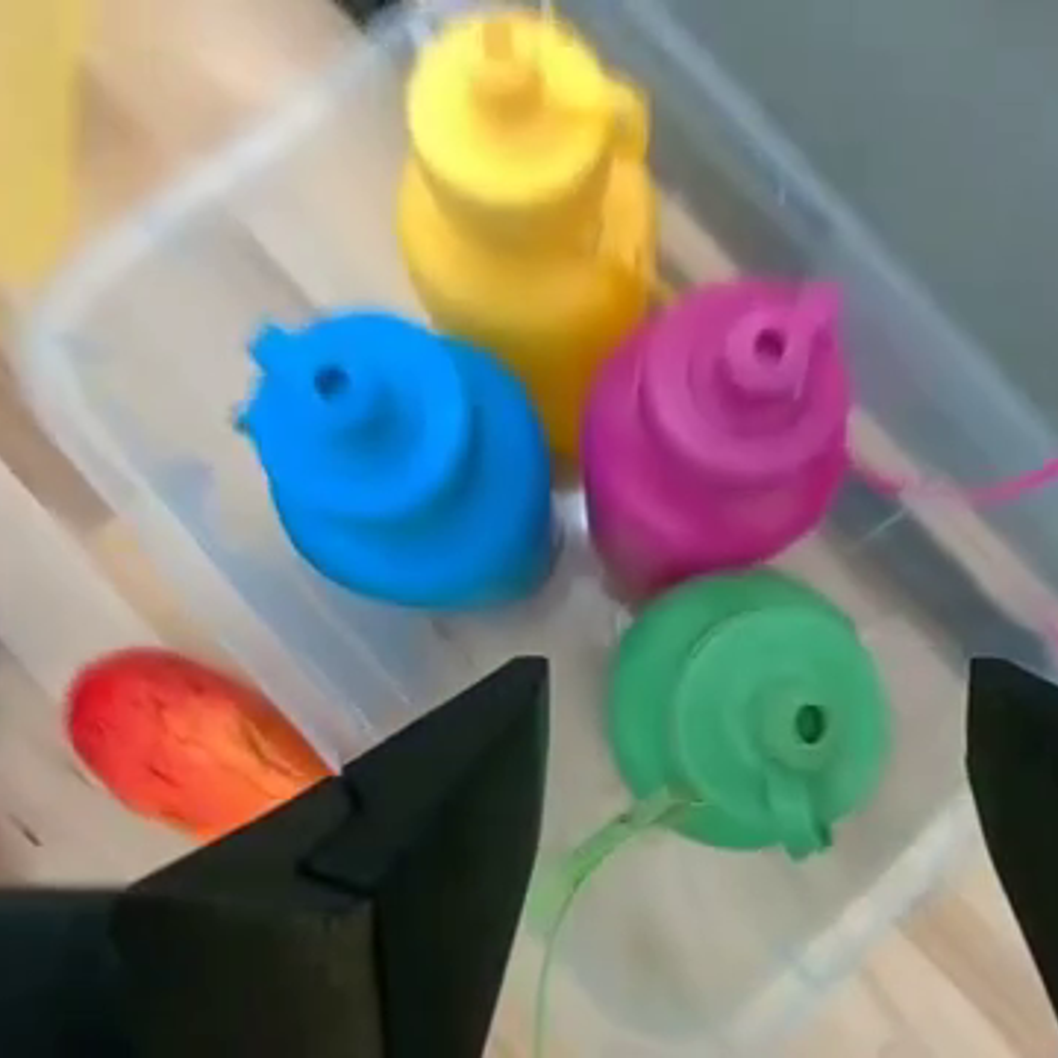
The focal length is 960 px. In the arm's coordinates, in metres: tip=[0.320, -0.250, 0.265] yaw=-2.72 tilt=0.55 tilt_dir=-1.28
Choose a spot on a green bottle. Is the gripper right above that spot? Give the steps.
Green bottle: pixel (747, 709)
Going straight down, the gripper lands at: (687, 706)
Gap right in the image: about 0.012 m
Gap up in the image: about -0.001 m
Image right, in the arm's axes = (cos(yaw), sin(yaw)) = (cos(-2.72), sin(-2.72)) = (-0.912, -0.409)
Image up, in the arm's axes = (-sin(yaw), cos(yaw)) = (0.409, -0.912)
Move = gap right * image right + gap up * image up = 0.012 * (-0.912, -0.409) + (-0.001) * (0.409, -0.912) = (-0.011, -0.004) m
Goal = tip + move = (0.320, -0.250) + (-0.011, -0.004) = (0.309, -0.254) m
Length of the move = sqrt((-0.011)^2 + (-0.004)^2) = 0.012 m
Lined up (within 0.02 m)? 0.012 < 0.02, so yes
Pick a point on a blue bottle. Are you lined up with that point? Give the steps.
Blue bottle: pixel (389, 421)
Going straight down, the gripper lands at: (687, 706)
Gap right in the image: about -0.063 m
Gap up in the image: about 0.058 m
Image right, in the arm's axes = (cos(yaw), sin(yaw)) = (cos(-2.72), sin(-2.72)) = (-0.912, -0.409)
Image up, in the arm's axes = (-sin(yaw), cos(yaw)) = (0.409, -0.912)
Move = gap right * image right + gap up * image up = -0.063 * (-0.912, -0.409) + 0.058 * (0.409, -0.912) = (0.081, -0.027) m
Goal = tip + move = (0.320, -0.250) + (0.081, -0.027) = (0.401, -0.277) m
Length of the move = sqrt(0.081^2 + (-0.027)^2) = 0.085 m
Lined up (within 0.02 m)? 0.085 >= 0.02, so no
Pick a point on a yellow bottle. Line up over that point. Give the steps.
Yellow bottle: pixel (527, 189)
Going straight down, the gripper lands at: (687, 706)
Gap right in the image: about -0.037 m
Gap up in the image: about 0.114 m
Image right, in the arm's axes = (cos(yaw), sin(yaw)) = (cos(-2.72), sin(-2.72)) = (-0.912, -0.409)
Image up, in the arm's axes = (-sin(yaw), cos(yaw)) = (0.409, -0.912)
Move = gap right * image right + gap up * image up = -0.037 * (-0.912, -0.409) + 0.114 * (0.409, -0.912) = (0.080, -0.089) m
Goal = tip + move = (0.320, -0.250) + (0.080, -0.089) = (0.400, -0.339) m
Length of the move = sqrt(0.080^2 + (-0.089)^2) = 0.120 m
Lined up already (within 0.02 m)? 0.120 >= 0.02, so no
